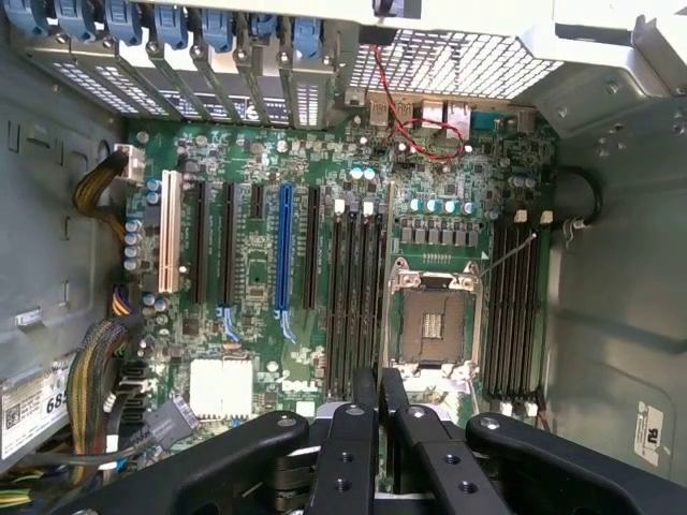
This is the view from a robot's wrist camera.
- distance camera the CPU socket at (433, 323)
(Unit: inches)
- 13.1 in
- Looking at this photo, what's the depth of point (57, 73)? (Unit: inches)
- 8.8 in
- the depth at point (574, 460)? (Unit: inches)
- 3.4 in
